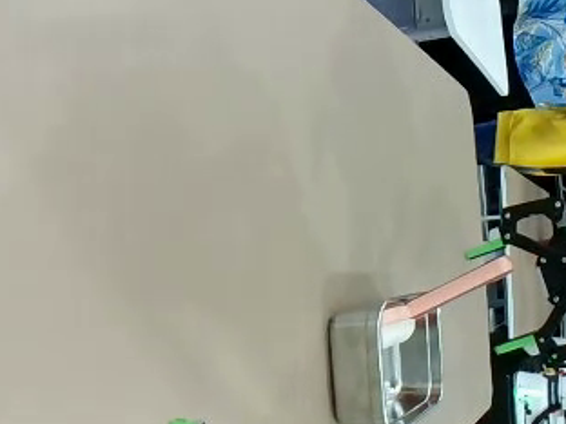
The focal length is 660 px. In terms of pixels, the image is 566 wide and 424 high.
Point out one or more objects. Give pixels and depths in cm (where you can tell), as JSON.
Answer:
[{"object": "table", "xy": [26, 171], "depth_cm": 32.0}, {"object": "pan", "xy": [389, 366]}]

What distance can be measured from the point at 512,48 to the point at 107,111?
1.747 m

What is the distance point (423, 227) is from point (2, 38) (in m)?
0.657

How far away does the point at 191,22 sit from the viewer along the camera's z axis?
0.454 metres

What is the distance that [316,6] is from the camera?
0.631 m

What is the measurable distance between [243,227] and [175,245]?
84 mm

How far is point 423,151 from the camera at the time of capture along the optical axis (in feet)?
2.941

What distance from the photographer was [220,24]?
0.483 meters

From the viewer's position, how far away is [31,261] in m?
0.317

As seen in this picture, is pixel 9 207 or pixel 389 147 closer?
pixel 9 207

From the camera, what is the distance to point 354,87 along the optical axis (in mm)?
701

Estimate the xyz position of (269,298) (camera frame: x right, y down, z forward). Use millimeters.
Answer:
(-11, 67, 512)

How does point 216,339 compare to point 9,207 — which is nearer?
point 9,207

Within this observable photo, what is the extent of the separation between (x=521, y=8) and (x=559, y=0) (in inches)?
4.78

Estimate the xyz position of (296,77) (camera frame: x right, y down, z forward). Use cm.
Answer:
(1.0, -12.1, 58.3)

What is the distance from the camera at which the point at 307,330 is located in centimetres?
56.0

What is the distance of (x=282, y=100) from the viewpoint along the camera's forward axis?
0.557m

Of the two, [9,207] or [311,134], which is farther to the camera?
[311,134]
